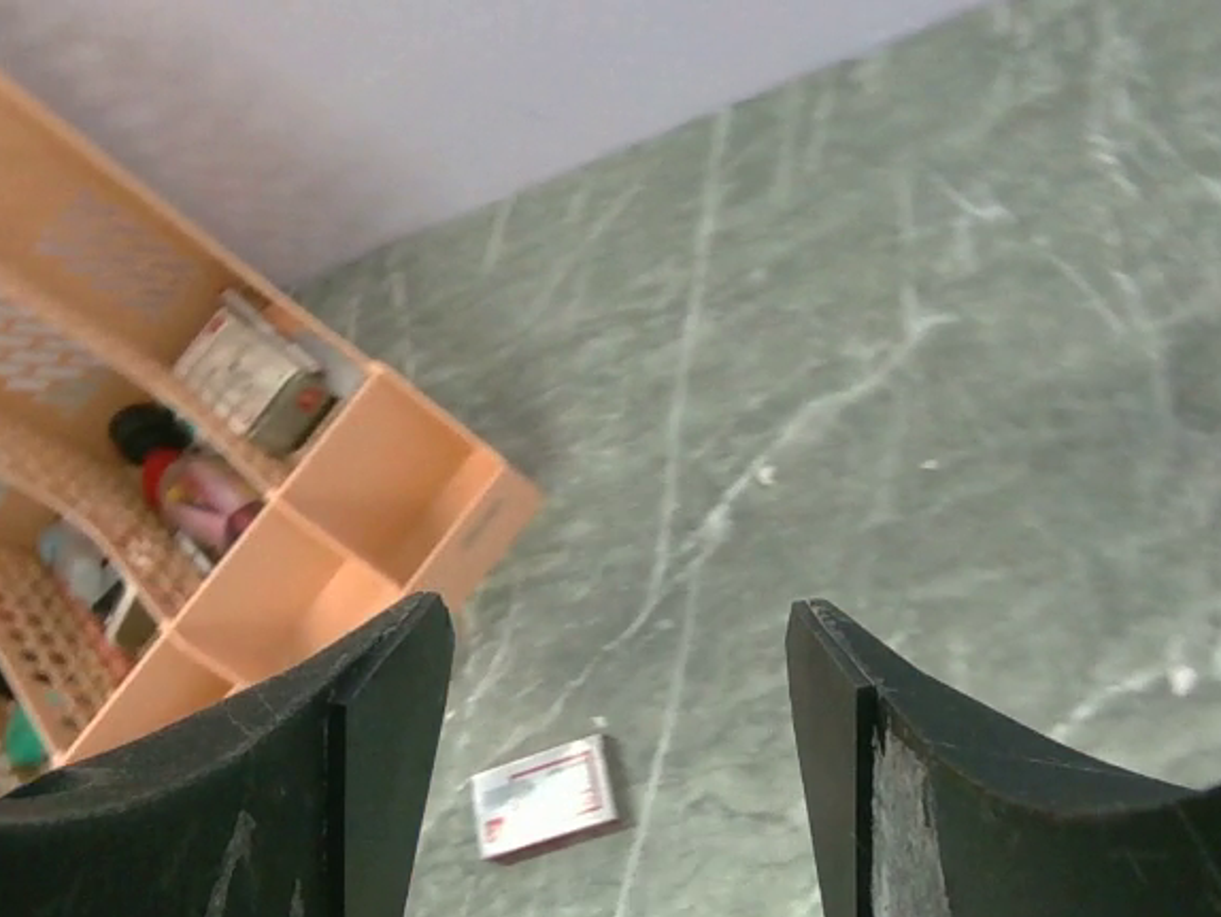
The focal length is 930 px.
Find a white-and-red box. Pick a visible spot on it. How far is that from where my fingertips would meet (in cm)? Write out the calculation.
Where the fingertips would meet: at (617, 622), depth ~ 14.9 cm
White-and-red box: at (545, 798), depth ~ 41.4 cm
Ahead = object depth - fingertip depth = 41.4 - 14.9 = 26.5 cm
Right of the fingertips ~ -4.2 cm
Down from the fingertips ~ 11.3 cm
Distance = sqrt(ahead**2 + right**2 + down**2) = sqrt(26.5**2 + (-4.2)**2 + 11.3**2) = 29.1 cm
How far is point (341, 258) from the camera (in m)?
0.648
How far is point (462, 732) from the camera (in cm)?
45.7
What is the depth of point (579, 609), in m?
0.459
